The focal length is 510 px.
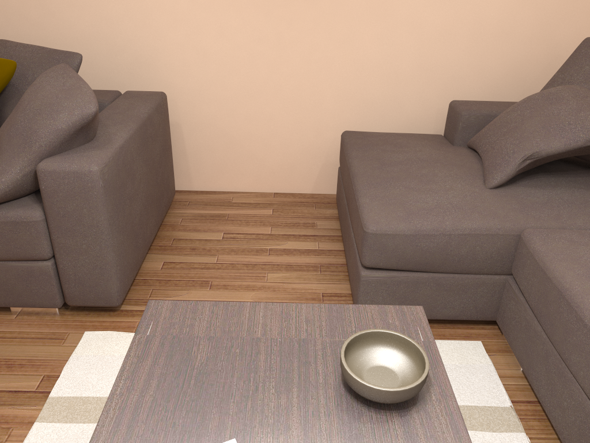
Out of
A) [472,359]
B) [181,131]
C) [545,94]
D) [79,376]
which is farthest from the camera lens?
[181,131]

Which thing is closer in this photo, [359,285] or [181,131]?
[359,285]

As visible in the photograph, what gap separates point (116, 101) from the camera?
9.45ft

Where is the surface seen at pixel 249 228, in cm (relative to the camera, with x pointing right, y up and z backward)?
(-28, -4, -318)

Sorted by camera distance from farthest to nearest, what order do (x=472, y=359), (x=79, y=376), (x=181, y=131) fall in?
1. (x=181, y=131)
2. (x=472, y=359)
3. (x=79, y=376)

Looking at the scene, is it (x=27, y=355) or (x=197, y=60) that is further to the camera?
(x=197, y=60)

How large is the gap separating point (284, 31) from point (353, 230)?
143cm

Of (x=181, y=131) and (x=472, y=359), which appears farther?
(x=181, y=131)

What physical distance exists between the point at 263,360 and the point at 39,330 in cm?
140

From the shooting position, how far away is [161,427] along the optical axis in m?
1.17

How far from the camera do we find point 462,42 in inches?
125

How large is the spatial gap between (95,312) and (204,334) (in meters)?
1.18

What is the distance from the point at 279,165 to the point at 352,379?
248cm

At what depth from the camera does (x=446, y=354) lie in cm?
221

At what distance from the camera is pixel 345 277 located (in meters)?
2.73

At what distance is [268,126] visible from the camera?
3434mm

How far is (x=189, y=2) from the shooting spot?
3.07 meters

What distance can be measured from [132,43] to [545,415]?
2.97 metres

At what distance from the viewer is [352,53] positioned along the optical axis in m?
3.21

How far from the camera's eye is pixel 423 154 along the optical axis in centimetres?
274

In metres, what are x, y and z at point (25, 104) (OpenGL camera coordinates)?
(-1.16, 0.50, -2.19)

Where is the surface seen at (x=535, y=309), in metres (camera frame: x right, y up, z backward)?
(0.92, -0.34, -1.96)

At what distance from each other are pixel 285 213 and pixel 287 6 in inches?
50.2
